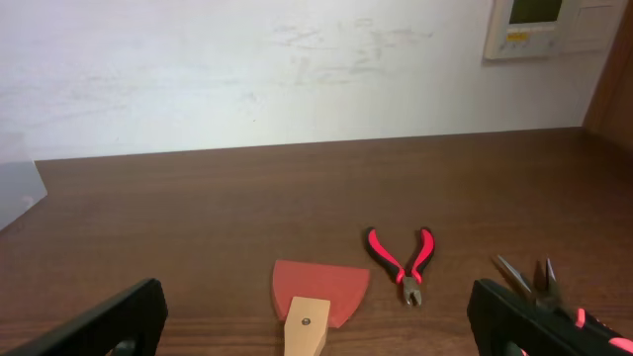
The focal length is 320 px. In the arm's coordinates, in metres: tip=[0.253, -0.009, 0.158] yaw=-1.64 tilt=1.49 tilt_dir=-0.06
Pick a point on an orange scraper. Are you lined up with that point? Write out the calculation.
Orange scraper: pixel (317, 290)
Going straight down, the gripper lands: below the image
Gap right in the image ≈ -0.004 m
Gap up in the image ≈ 0.146 m
Image right, in the arm's axes = (cos(yaw), sin(yaw)) = (cos(-1.64), sin(-1.64)) = (-0.069, -0.998)
Image up, in the arm's axes = (-sin(yaw), cos(yaw)) = (0.998, -0.069)
Move = gap right × image right + gap up × image up = -0.004 × (-0.069, -0.998) + 0.146 × (0.998, -0.069) = (0.146, -0.006) m
Goal = tip + move = (0.253, -0.009) + (0.146, -0.006) = (0.399, -0.015) m
Length of the move = √(0.146² + (-0.006)²) = 0.146 m
Lined up (within 0.02 m)? 0.146 ≥ 0.02, so no
